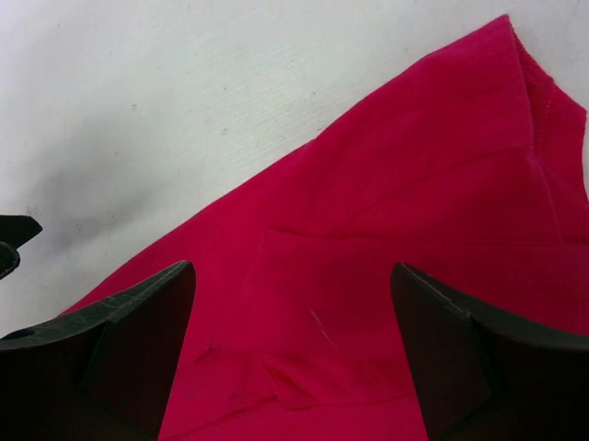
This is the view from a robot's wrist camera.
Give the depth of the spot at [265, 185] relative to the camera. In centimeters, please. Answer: 23.1 centimeters.
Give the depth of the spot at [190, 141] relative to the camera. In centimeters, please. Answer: 25.2 centimeters.
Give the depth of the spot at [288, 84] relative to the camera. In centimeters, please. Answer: 22.8 centimeters.
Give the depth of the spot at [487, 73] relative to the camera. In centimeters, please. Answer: 18.9 centimeters.
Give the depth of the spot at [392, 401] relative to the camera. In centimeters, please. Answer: 20.0 centimeters.
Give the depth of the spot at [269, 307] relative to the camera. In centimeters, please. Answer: 22.5 centimeters.
